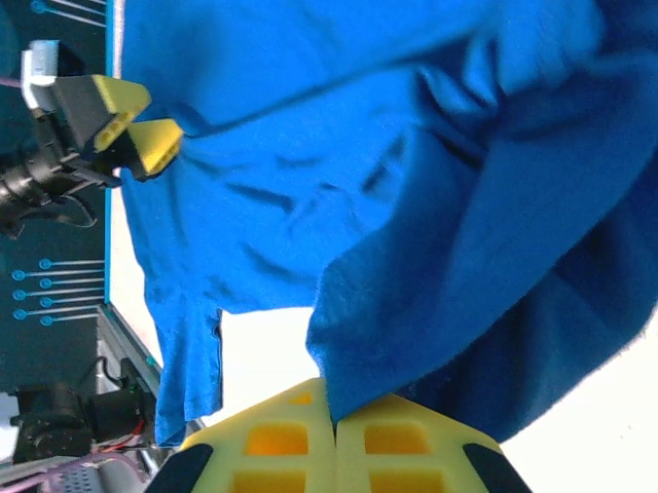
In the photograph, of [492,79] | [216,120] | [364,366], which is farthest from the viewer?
[216,120]

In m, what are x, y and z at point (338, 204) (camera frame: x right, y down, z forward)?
(0.005, -0.027, 0.240)

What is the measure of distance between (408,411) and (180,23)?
462 millimetres

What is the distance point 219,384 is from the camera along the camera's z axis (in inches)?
14.72

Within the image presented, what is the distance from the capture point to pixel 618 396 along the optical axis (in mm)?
138

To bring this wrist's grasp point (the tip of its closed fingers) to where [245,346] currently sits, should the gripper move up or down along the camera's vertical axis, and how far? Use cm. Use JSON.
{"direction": "down", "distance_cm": 4.7}

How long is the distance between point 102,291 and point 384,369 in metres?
0.85

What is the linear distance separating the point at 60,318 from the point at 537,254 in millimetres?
861

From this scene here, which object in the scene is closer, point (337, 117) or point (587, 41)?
point (587, 41)

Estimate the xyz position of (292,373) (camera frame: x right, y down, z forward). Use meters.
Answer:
(-0.027, 0.088, 0.287)

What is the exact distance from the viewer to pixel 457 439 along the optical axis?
6.4 cm

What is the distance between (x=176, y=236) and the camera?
43.2 centimetres

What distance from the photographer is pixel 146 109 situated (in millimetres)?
458

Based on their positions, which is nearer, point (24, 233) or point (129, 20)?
point (129, 20)

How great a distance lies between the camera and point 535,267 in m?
0.13

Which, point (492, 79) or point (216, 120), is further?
point (216, 120)

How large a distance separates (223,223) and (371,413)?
0.967ft

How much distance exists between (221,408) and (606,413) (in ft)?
1.06

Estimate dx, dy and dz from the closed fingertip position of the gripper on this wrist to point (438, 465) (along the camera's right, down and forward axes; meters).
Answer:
(0.014, -0.003, -0.035)

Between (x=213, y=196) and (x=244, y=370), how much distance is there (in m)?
0.15

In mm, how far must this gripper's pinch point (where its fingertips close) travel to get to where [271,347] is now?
223

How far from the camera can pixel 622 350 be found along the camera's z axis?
137 mm

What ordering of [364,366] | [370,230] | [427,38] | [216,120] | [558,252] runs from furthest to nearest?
[216,120] → [370,230] → [427,38] → [558,252] → [364,366]

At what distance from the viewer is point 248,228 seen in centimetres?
31.6

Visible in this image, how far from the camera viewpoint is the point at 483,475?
0.181 feet

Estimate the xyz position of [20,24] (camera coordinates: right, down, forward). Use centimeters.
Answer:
(-49.0, -35.8, 63.0)

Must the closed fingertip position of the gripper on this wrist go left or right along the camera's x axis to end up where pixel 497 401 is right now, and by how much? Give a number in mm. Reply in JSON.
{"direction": "right", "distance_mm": 59}
